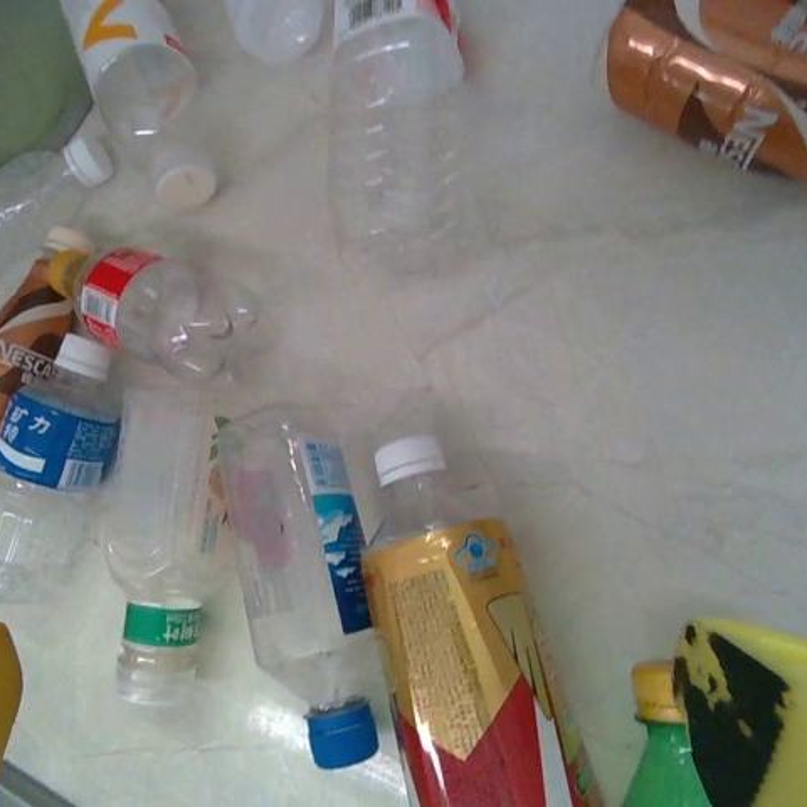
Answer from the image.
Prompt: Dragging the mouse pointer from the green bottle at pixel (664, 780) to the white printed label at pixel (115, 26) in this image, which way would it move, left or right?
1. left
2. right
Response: 1

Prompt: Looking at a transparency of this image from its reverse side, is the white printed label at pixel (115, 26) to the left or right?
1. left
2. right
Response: 2

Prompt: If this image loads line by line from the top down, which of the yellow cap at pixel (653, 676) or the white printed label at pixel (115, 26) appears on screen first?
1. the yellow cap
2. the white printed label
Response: 2

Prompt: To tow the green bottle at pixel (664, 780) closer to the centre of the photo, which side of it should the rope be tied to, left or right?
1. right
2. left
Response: 2

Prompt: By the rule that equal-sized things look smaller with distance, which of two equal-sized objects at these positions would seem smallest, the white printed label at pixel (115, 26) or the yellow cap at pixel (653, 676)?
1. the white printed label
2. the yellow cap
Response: 1

